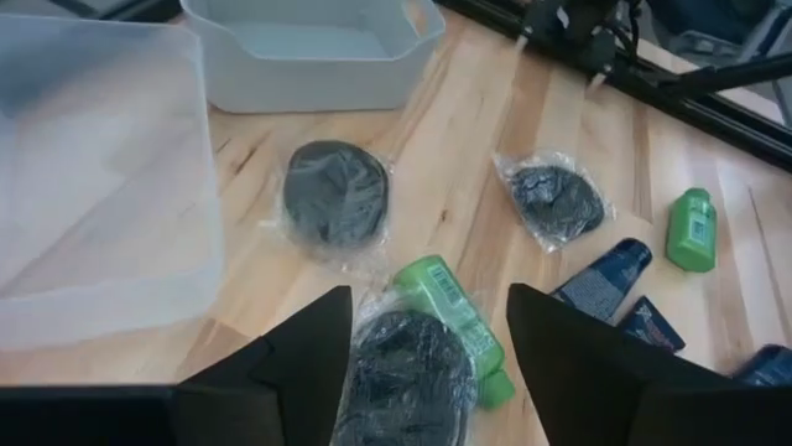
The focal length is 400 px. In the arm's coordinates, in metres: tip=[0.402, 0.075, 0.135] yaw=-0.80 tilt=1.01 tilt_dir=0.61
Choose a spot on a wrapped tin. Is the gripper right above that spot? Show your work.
Wrapped tin: at (402, 371)
Spot straight below the gripper: (358, 405)
Gap right in the picture ≈ 0.022 m
Gap up in the picture ≈ 0.017 m
Picture right, in the arm's axes = (cos(yaw), sin(yaw)) = (cos(-0.80), sin(-0.80)) = (0.697, -0.717)
Picture up, in the arm's axes = (-sin(yaw), cos(yaw)) = (0.717, 0.697)
Move = gap right × picture right + gap up × picture up = 0.022 × (0.697, -0.717) + 0.017 × (0.717, 0.697) = (0.028, -0.004) m
Target = tip + move = (0.402, 0.075) + (0.028, -0.004) = (0.430, 0.071) m
Length of the move = √(0.028² + (-0.004)²) = 0.028 m
Lined up (within 0.02 m)? 0.028 ≥ 0.02, so no
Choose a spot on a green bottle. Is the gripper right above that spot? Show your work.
Green bottle: at (448, 309)
Spot straight below the gripper: (358, 405)
Gap right in the picture ≈ 0.050 m
Gap up in the picture ≈ 0.056 m
Picture right, in the arm's axes = (cos(yaw), sin(yaw)) = (cos(-0.80), sin(-0.80)) = (0.697, -0.717)
Picture up, in the arm's axes = (-sin(yaw), cos(yaw)) = (0.717, 0.697)
Move = gap right × picture right + gap up × picture up = 0.050 × (0.697, -0.717) + 0.056 × (0.717, 0.697) = (0.075, 0.003) m
Target = tip + move = (0.402, 0.075) + (0.075, 0.003) = (0.477, 0.078) m
Length of the move = √(0.075² + 0.003²) = 0.075 m
Lined up (within 0.02 m)? 0.075 ≥ 0.02, so no
